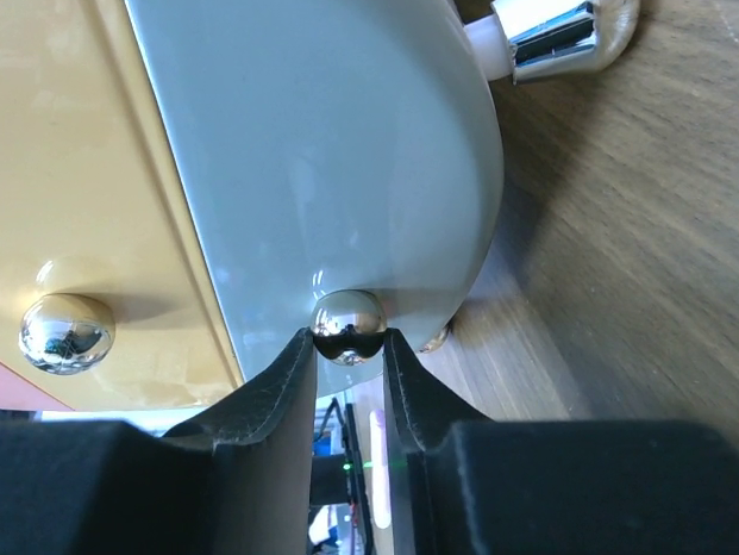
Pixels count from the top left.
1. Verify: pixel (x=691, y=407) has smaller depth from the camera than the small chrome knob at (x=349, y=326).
yes
